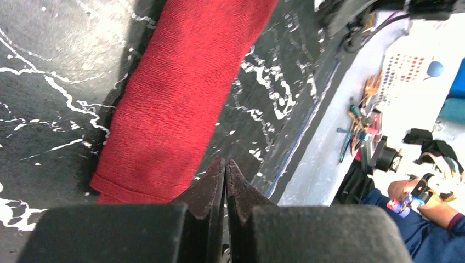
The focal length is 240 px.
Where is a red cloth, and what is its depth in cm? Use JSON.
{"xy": [207, 32], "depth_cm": 15.5}
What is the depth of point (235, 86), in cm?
24.6
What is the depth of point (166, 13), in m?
0.142
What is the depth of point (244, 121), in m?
0.277
